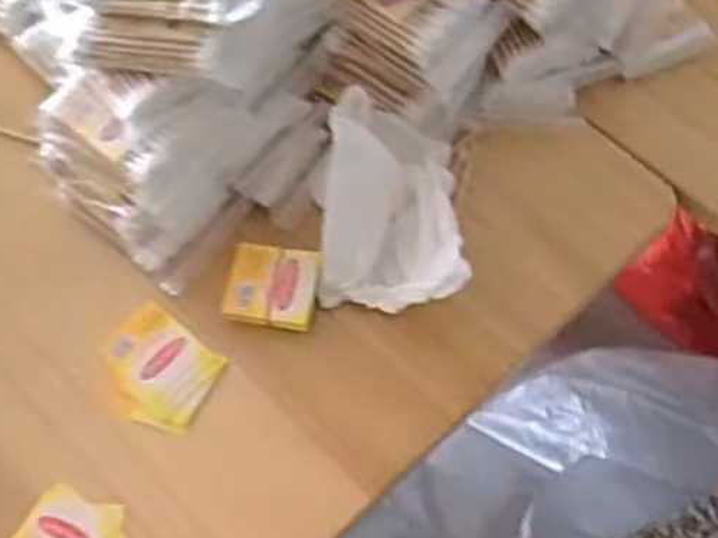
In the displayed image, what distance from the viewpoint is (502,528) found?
2.258 feet

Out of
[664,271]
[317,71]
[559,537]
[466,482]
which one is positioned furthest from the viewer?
[664,271]

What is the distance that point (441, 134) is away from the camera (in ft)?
1.662

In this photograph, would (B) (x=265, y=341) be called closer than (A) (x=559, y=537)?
Yes

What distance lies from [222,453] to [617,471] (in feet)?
1.145

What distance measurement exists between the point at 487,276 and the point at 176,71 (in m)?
0.184

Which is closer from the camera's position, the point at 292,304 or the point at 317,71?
the point at 292,304

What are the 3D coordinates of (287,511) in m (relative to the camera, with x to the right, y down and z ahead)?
(-0.034, 0.116, 0.448)

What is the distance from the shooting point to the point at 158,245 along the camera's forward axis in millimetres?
489

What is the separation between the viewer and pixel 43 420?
468 mm

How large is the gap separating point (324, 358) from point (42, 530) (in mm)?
159

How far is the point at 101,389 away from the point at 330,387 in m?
0.114

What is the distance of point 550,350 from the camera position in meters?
1.063

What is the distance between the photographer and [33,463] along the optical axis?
0.458 meters

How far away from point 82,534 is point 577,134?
12.90 inches

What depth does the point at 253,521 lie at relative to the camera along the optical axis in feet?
1.462

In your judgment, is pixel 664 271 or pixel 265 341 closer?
pixel 265 341

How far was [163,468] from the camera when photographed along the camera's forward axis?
1.493ft

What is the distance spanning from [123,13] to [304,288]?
0.153m

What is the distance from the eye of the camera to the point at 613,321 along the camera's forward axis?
1.033 metres

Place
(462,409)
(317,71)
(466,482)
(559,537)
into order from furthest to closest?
(466,482) > (559,537) > (317,71) > (462,409)

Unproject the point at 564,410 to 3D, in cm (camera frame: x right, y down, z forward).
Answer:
(18.2, 12.8, 85.3)

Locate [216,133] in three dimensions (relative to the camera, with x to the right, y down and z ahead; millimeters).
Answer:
(-70, -65, 477)
